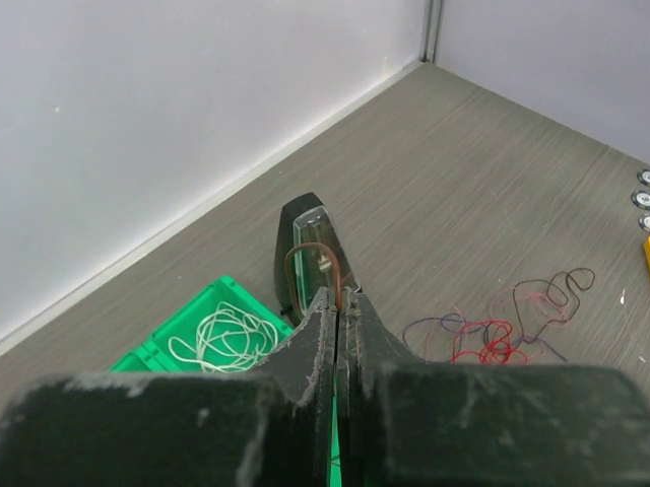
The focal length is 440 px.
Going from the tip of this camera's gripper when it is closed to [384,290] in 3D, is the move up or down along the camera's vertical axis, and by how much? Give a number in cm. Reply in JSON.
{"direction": "down", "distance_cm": 4.7}

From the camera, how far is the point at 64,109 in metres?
0.514

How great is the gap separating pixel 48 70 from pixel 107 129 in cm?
9.3

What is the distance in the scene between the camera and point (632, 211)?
2.153ft

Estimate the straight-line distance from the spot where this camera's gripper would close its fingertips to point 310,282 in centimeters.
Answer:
33.6

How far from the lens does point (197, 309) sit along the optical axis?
567 mm

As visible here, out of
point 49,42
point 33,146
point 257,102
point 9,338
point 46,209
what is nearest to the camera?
point 49,42

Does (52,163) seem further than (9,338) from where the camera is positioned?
No

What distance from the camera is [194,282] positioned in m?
0.635

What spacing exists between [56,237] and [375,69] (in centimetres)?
63.4

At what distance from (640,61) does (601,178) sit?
19.4cm

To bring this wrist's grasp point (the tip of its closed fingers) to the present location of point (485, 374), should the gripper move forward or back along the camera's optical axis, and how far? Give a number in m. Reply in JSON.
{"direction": "back", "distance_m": 0.116}

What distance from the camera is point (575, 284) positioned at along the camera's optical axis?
0.587 metres

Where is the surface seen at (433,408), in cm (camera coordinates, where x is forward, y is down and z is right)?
(3.2, 1.2, 0.8)

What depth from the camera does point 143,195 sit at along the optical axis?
2.133ft

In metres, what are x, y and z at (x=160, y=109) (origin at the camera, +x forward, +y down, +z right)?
(0.597, -0.179, -0.217)

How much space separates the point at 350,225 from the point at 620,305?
0.390 m

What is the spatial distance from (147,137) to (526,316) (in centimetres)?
56.2

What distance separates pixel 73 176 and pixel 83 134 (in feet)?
0.182

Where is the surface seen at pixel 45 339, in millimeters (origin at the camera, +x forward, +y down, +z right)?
(598, 127, -368)

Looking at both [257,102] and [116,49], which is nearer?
[116,49]

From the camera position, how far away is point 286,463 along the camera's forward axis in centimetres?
4.4

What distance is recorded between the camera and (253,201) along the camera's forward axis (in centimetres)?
72.0

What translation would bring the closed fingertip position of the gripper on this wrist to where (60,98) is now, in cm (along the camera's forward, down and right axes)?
(35.7, -18.0, -30.1)

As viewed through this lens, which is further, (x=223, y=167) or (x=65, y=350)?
(x=223, y=167)

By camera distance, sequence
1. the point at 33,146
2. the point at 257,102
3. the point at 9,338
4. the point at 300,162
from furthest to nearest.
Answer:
the point at 300,162 → the point at 257,102 → the point at 9,338 → the point at 33,146

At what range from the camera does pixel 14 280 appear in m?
0.582
